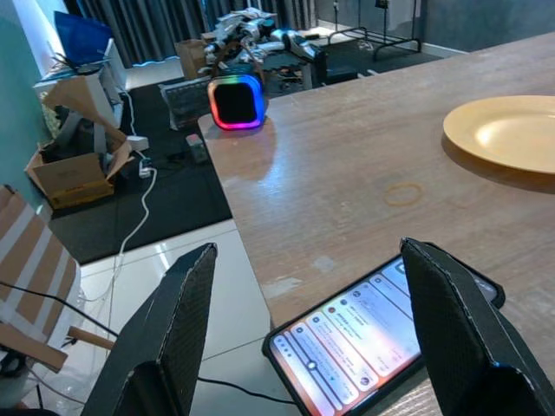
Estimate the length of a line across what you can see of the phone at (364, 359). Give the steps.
Real span ≈ 7.2 cm
Edge pixels: (327, 298), (386, 394)
Apparent span = √((386 − 327)² + (394 − 298)²) = 113 px
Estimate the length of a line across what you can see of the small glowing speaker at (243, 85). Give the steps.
Real span ≈ 8.5 cm
Edge pixels: (207, 91), (263, 82)
Apparent span = √((263 − 207)² + (91 − 82)²) = 57 px
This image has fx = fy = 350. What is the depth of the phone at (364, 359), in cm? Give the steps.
Distance from the camera = focal length × real span / apparent span = 350 × 7.2 / 113 = 22.3 cm
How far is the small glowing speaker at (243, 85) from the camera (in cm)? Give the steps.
Distance from the camera = focal length × real span / apparent span = 350 × 8.5 / 57 = 52.2 cm
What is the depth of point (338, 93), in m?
0.644
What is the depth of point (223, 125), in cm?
55.2
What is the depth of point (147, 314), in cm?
7.6
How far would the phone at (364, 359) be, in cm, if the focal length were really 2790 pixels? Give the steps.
Distance from the camera = focal length × real span / apparent span = 2790 × 7.2 / 113 = 177.8 cm
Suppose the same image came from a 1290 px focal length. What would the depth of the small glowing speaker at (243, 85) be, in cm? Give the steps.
Distance from the camera = focal length × real span / apparent span = 1290 × 8.5 / 57 = 192.4 cm
